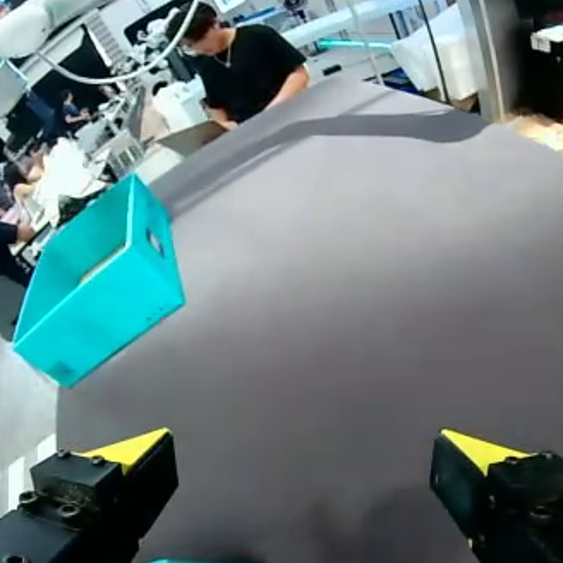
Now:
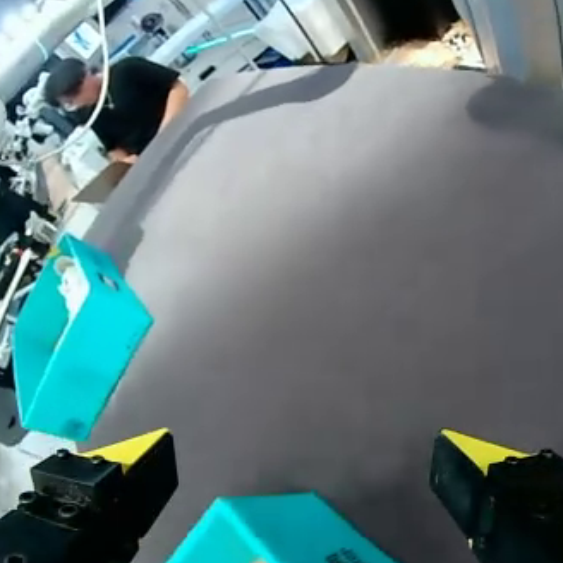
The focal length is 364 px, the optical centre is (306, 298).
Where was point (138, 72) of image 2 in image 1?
[265, 43]
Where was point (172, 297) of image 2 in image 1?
[215, 286]
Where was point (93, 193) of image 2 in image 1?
[180, 142]
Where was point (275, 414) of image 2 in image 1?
[268, 466]
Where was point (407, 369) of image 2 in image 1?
[428, 485]
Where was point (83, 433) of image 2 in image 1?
[70, 380]
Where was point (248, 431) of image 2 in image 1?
[232, 468]
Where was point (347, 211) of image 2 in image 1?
[432, 279]
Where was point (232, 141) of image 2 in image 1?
[336, 149]
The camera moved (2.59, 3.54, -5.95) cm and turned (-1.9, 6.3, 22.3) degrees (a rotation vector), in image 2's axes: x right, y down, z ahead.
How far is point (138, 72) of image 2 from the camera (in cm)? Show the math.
Match in image 1: (265, 43)
Lens distortion: too large to triangulate
Estimated depth ≈ 125.3 cm
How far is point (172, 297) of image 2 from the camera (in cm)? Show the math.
Match in image 1: (215, 286)
Lens distortion: too large to triangulate
Estimated depth ≈ 59.9 cm
